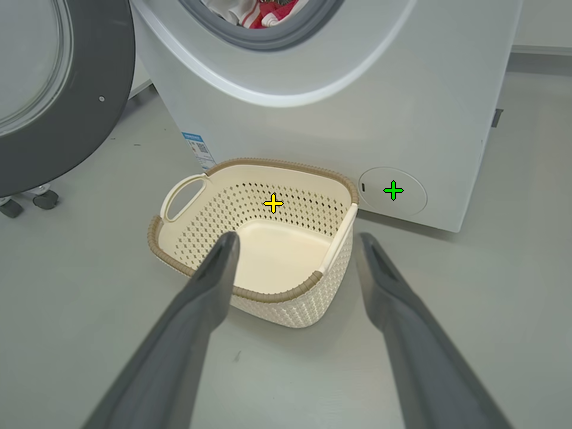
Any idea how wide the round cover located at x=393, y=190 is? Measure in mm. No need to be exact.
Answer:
100
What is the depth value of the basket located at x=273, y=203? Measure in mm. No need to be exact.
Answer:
532
